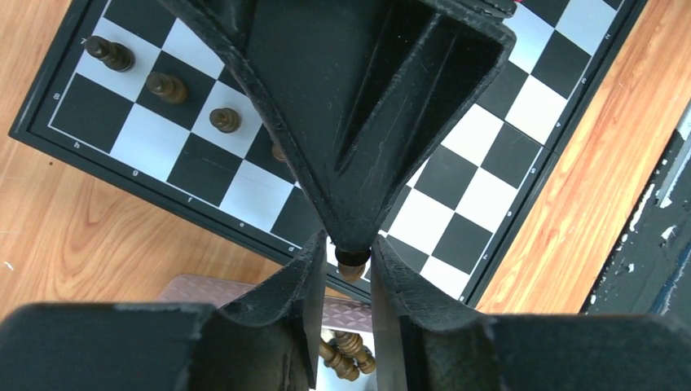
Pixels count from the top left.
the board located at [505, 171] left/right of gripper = right
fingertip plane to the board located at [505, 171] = 92 mm
